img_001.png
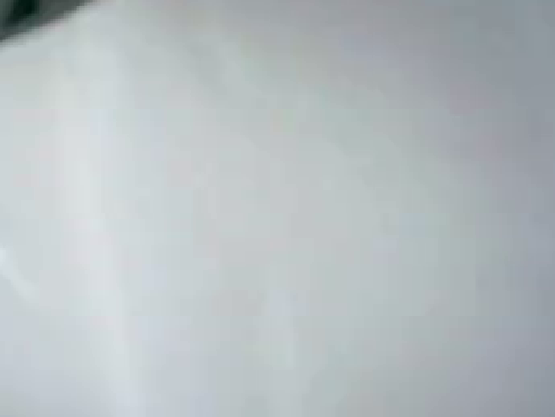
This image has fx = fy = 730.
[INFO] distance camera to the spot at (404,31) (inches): 6.6
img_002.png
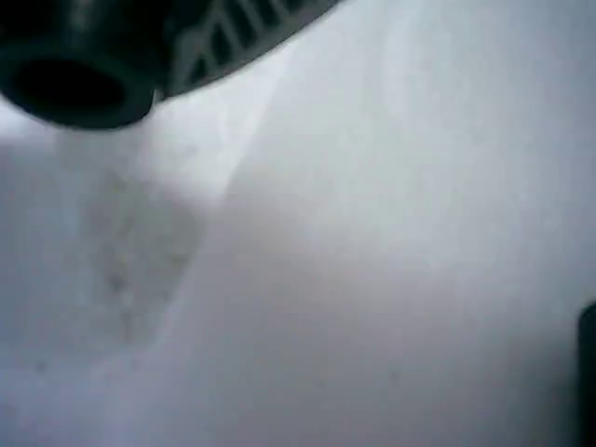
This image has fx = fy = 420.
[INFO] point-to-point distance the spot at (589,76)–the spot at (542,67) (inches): 0.6
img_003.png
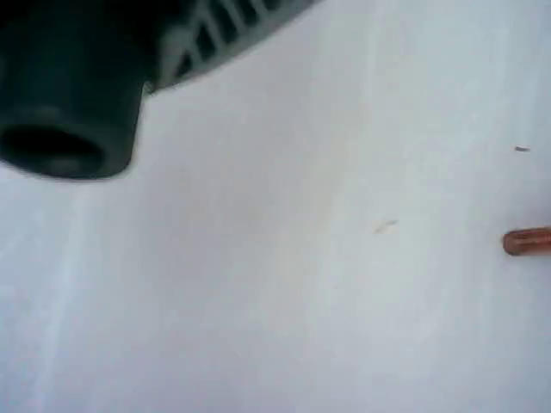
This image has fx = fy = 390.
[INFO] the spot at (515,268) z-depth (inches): 8.9
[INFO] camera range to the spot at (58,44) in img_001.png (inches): 6.5
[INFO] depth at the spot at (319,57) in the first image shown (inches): 6.7
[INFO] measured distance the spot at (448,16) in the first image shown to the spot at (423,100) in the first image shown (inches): 0.7
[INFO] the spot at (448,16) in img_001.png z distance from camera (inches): 6.6
